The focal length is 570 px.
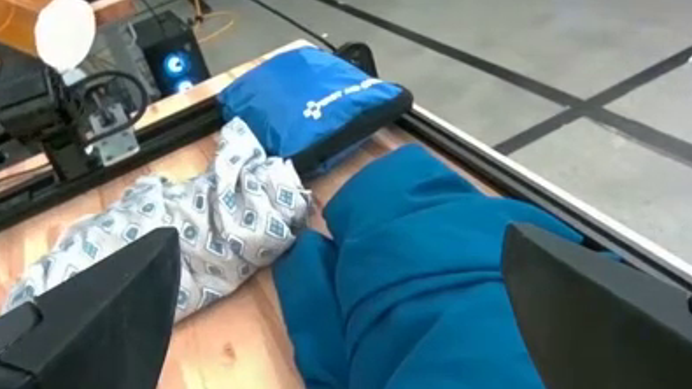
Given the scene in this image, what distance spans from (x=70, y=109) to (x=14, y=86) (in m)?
0.07

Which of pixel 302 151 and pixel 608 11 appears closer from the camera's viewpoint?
pixel 302 151

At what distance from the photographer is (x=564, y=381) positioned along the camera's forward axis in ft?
0.30

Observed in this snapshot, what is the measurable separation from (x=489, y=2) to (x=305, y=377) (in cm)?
306.1

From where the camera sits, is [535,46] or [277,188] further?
[535,46]

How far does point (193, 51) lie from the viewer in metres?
2.43

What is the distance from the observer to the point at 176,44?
237.0 centimetres

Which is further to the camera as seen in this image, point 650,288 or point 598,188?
point 598,188

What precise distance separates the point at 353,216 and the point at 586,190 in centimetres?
154.5

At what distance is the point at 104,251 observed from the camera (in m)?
0.48

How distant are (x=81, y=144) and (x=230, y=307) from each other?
0.36 meters

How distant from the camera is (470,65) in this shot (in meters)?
2.63

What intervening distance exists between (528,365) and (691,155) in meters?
1.81

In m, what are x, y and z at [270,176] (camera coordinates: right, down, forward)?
(-0.068, -0.017, 0.506)

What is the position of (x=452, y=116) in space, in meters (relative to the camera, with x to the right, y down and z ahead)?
(0.425, -0.317, 2.328)

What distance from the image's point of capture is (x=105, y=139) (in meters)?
0.73

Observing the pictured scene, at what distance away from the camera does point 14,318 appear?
0.225 feet

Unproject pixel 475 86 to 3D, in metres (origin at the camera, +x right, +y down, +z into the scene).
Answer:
(0.547, -0.462, 2.458)

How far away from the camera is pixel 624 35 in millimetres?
2510

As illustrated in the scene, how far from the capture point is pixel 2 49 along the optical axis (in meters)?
0.64

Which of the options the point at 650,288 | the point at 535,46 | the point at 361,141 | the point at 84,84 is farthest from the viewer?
the point at 535,46

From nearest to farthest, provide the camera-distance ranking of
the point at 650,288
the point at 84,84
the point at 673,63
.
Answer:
the point at 650,288 < the point at 84,84 < the point at 673,63

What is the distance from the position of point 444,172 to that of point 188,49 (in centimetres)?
216.1
